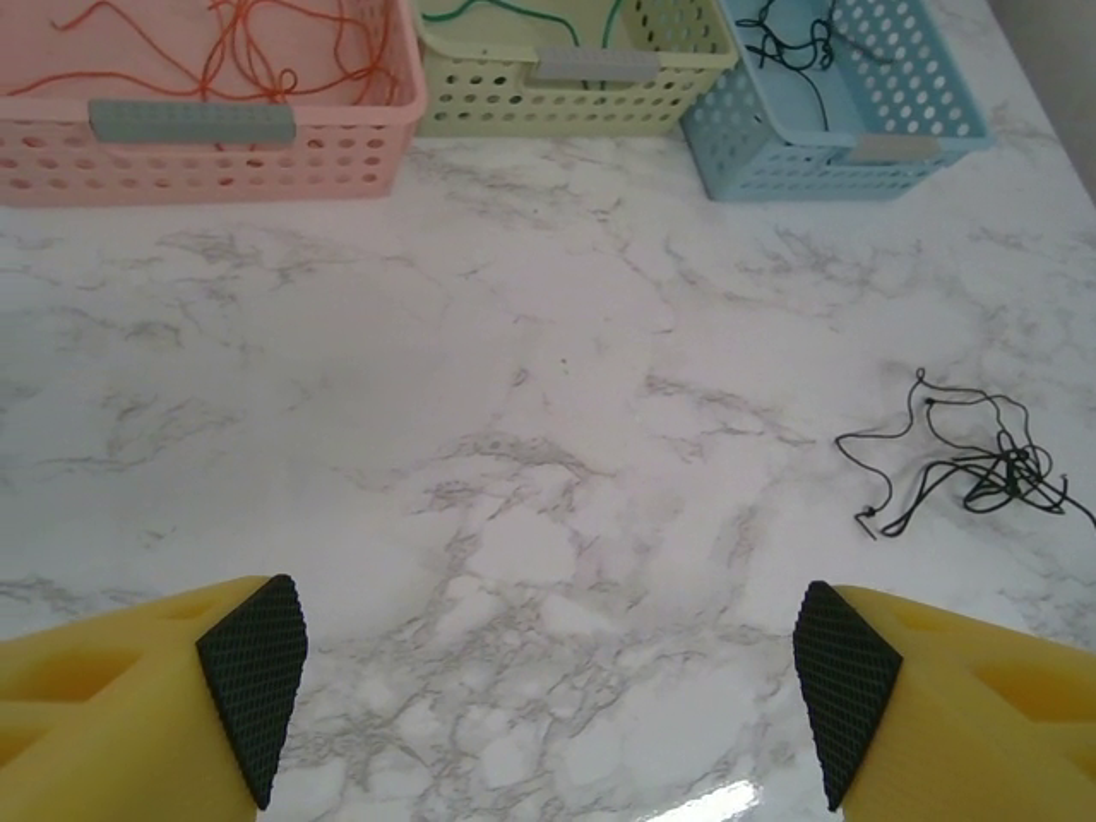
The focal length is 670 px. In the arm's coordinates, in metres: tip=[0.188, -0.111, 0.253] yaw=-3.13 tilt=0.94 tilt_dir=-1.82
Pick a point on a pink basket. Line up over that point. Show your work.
Pink basket: pixel (345, 146)
Spot straight below the gripper: (377, 658)
Offset right in the picture ≈ -0.048 m
Offset up in the picture ≈ 0.242 m
Picture right, in the arm's axes = (cos(yaw), sin(yaw)) = (cos(-3.13), sin(-3.13)) = (-1.000, -0.012)
Picture up, in the arm's axes = (-sin(yaw), cos(yaw)) = (0.012, -1.000)
Move = offset right × picture right + offset up × picture up = -0.048 × (-1.000, -0.012) + 0.242 × (0.012, -1.000) = (0.051, -0.241) m
Goal = tip + move = (0.188, -0.111) + (0.051, -0.241) = (0.239, -0.352) m
Distance to move = √(0.051² + (-0.241)²) = 0.246 m
Lined up before the move (within 0.02 m)? 0.246 ≥ 0.02, so no
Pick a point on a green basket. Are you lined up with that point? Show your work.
Green basket: pixel (507, 76)
Spot straight below the gripper: (377, 658)
Offset right in the picture ≈ 0.034 m
Offset up in the picture ≈ 0.315 m
Picture right, in the arm's axes = (cos(yaw), sin(yaw)) = (cos(-3.13), sin(-3.13)) = (-1.000, -0.012)
Picture up, in the arm's axes = (-sin(yaw), cos(yaw)) = (0.012, -1.000)
Move = offset right × picture right + offset up × picture up = 0.034 × (-1.000, -0.012) + 0.315 × (0.012, -1.000) = (-0.030, -0.315) m
Goal = tip + move = (0.188, -0.111) + (-0.030, -0.315) = (0.158, -0.426) m
Distance to move = √((-0.030)² + (-0.315)²) = 0.316 m
Lined up (within 0.02 m)? 0.316 ≥ 0.02, so no
